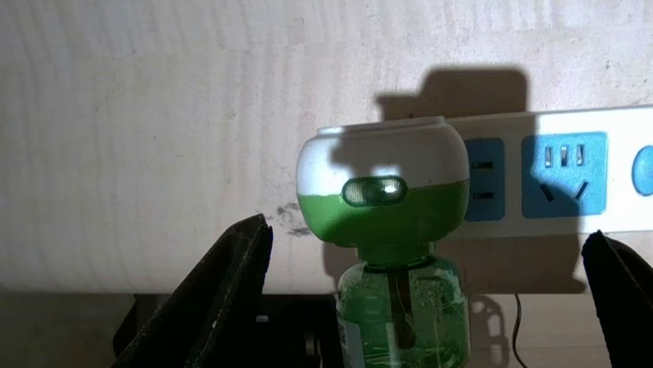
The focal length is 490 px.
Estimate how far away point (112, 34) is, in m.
0.263
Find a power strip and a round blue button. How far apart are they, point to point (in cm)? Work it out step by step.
Power strip: pixel (611, 170), depth: about 20.8 cm
Round blue button: pixel (648, 162), depth: about 20.4 cm
Gap across the image: about 1.4 cm
Depth gap = 20.8 - 20.4 = 0.4 cm
Distance = sqrt(gap across the image^2 + depth gap^2) = sqrt(1.4^2 + 0.4^2) = 1.5 cm
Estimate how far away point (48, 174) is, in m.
0.288
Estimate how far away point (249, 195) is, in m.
0.279
